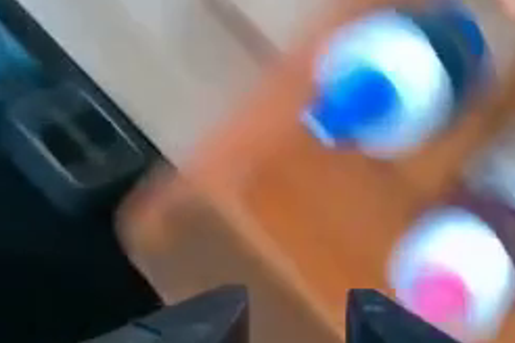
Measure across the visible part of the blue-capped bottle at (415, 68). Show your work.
True size ≈ 5.4 cm
Edges: (305, 124), (483, 35)
Size in the image = √((483 - 305)² + (124 - 35)²) = 199 px
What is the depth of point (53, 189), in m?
0.326
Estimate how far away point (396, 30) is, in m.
0.167
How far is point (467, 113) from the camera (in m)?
0.248
